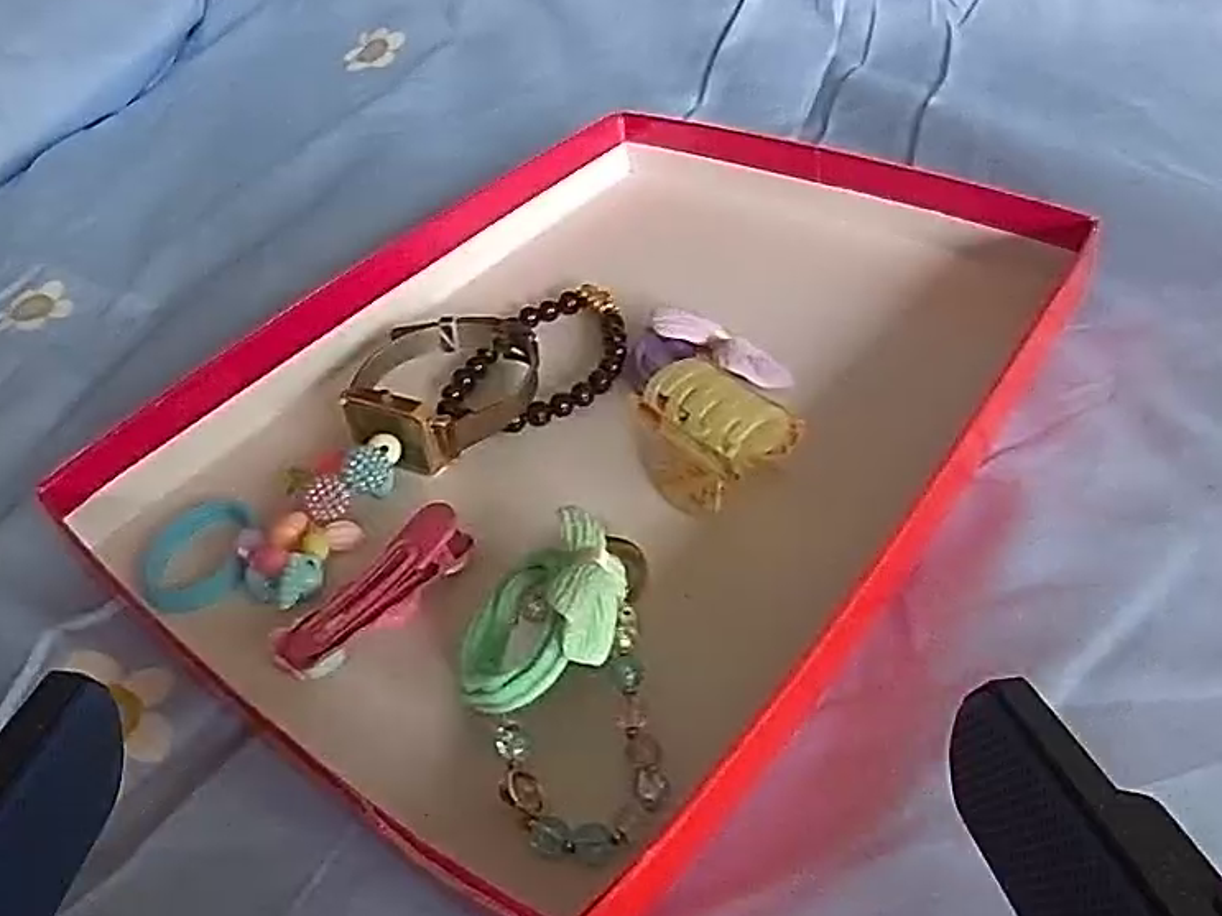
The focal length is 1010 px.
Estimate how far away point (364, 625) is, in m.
0.240
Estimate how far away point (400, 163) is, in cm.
51.9
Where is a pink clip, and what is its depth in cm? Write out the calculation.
Position in the image: (430, 550)
Opposite edges: (288, 670), (458, 523)
Size in pixels = √((458 − 288)² + (670 − 523)²) = 225 px
Actual size ≈ 5.6 cm
Distance = focal length × actual size / size in pixels = 1010 × 5.6 / 225 = 25.1 cm
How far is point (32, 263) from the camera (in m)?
0.535
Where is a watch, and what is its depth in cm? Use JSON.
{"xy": [430, 438], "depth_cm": 28.9}
